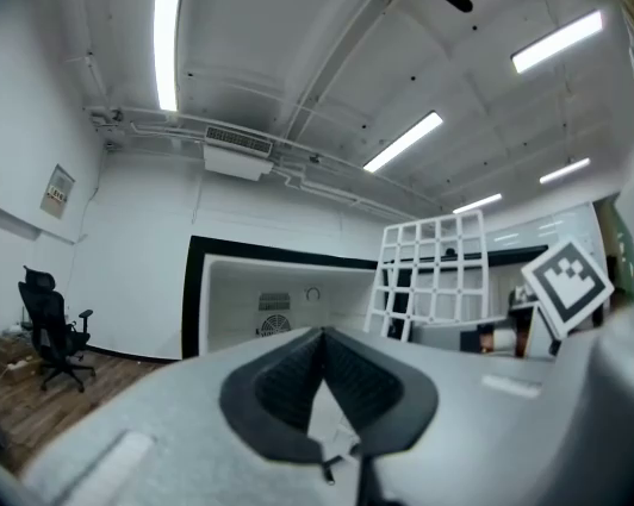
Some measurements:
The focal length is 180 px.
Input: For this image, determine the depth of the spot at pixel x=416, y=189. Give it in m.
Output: 4.16
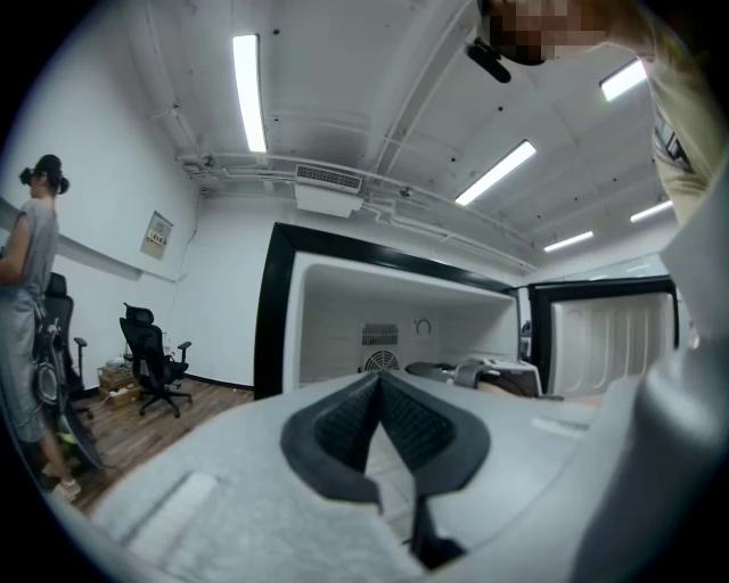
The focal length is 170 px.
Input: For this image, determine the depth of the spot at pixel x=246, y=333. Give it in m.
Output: 2.13
